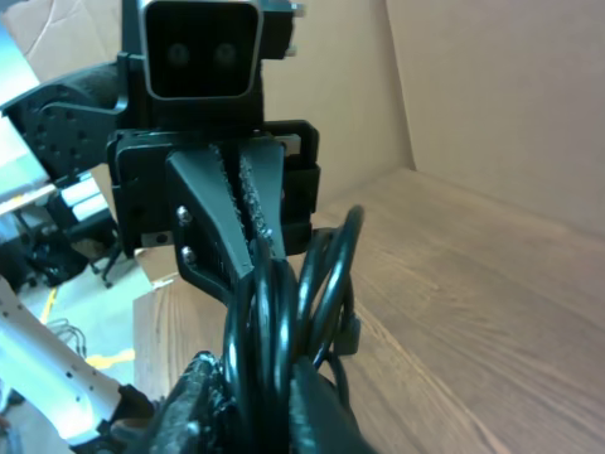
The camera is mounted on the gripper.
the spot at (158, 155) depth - 0.17 m.
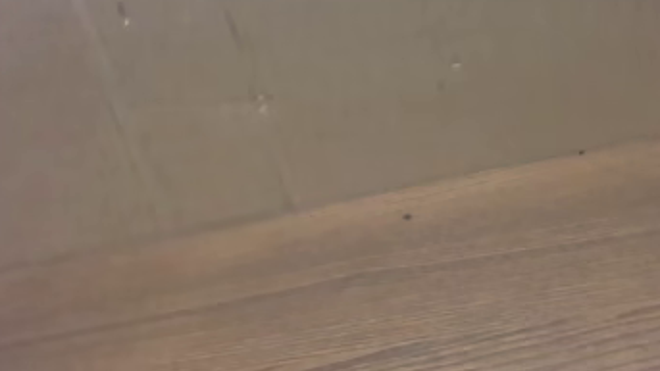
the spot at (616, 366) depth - 0.33 m.
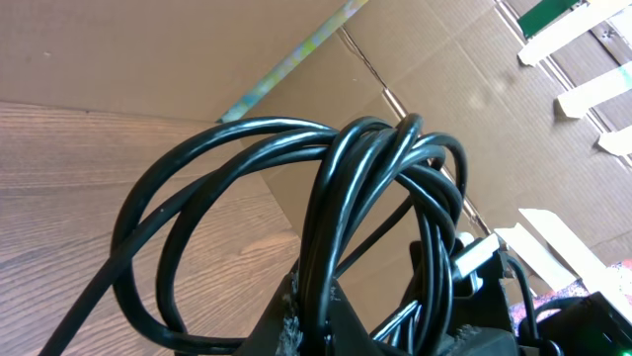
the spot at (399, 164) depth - 0.10 m.
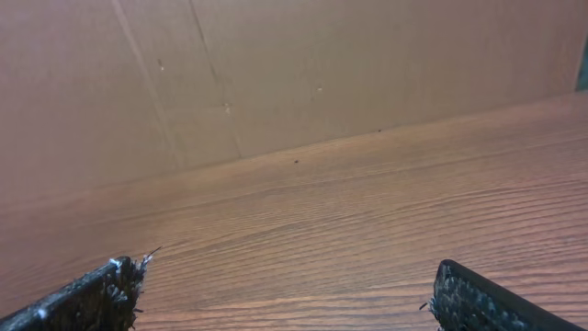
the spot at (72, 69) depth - 0.59 m.
